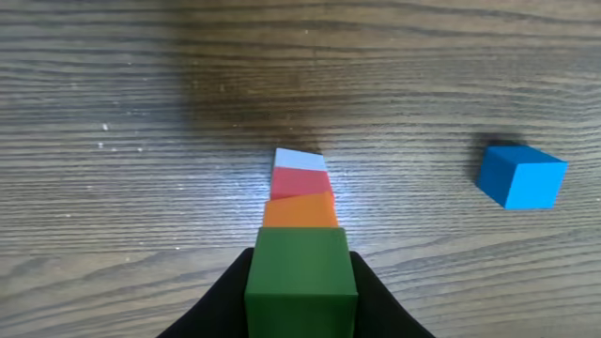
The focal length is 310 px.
> Looking through the wrist camera, on which side of the gripper would you find the blue cube at (521,176): left or right?
right
> Which would a tape measure from the camera show a bigger reading for, the green cube at (300,287) or the red cube at (300,183)?
the red cube
> Scanning this photo from bottom to top, which do you reach first, the green cube at (300,287) or the blue cube at (521,176)?
the green cube
> If a background remover erased everything farther away than the nearer of the green cube at (300,287) and the orange cube at (300,211), would the green cube at (300,287) be erased?
no
> To swap the blue cube at (521,176) and the red cube at (300,183), which way should someone at the camera slide the red cube at (300,183), right or left?
right
